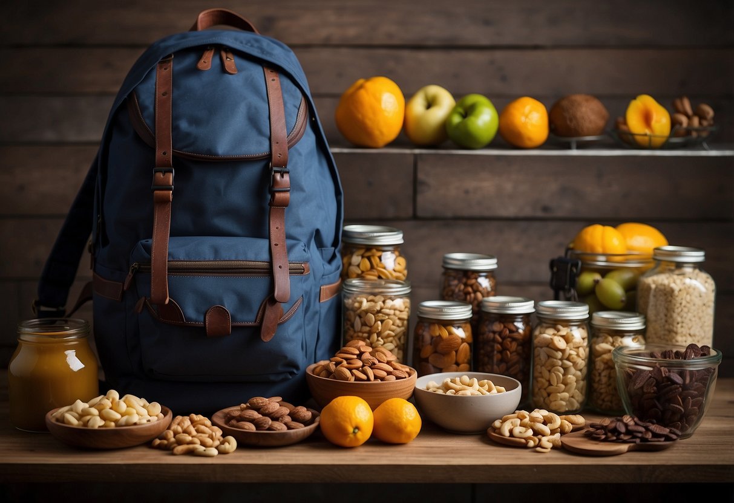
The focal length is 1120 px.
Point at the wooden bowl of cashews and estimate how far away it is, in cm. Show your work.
Position in the image: (109, 422)
Opposite edges: (47, 425), (172, 418)
Apparent size = sqrt((172 - 47)**2 + (425 - 418)**2) = 125 px
Real size ~ 13.5 cm
Distance from the camera = focal length * real size / apparent size = 1120 * 13.5 / 125 = 121.0 cm
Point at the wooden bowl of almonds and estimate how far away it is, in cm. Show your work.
Position in the image: (360, 375)
Opposite edges: (306, 376), (416, 375)
Apparent size = sqrt((416 - 306)**2 + (376 - 375)**2) = 110 px
Real size ~ 12.6 cm
Distance from the camera = focal length * real size / apparent size = 1120 * 12.6 / 110 = 128.3 cm
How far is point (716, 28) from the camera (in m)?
1.610
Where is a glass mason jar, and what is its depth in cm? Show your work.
Position in the image: (50, 369)
Opposite edges: (22, 428), (75, 318)
Apparent size = sqrt((75 - 22)**2 + (428 - 318)**2) = 122 px
Real size ~ 13.9 cm
Distance from the camera = focal length * real size / apparent size = 1120 * 13.9 / 122 = 127.6 cm
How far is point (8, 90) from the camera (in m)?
1.600
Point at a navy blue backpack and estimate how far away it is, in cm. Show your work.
Position in the image: (209, 226)
Opposite edges: (193, 410), (220, 9)
Apparent size = sqrt((220 - 193)**2 + (410 - 9)**2) = 402 px
Real size ~ 46.9 cm
Distance from the camera = focal length * real size / apparent size = 1120 * 46.9 / 402 = 130.7 cm
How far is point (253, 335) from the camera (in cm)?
128.1
